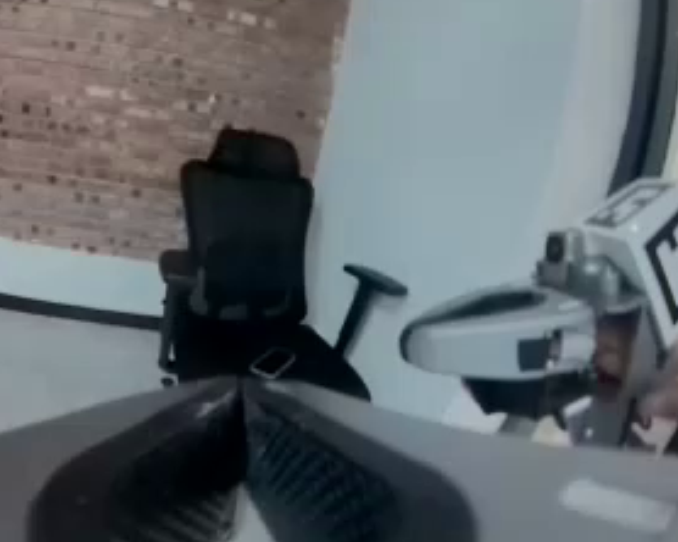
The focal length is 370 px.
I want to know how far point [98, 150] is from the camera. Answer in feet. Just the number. 4
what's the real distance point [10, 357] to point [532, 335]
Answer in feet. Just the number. 5
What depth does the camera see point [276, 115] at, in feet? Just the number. 5
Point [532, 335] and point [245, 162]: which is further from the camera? point [245, 162]
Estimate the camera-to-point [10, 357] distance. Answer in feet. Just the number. 4
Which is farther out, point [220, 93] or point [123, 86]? point [220, 93]
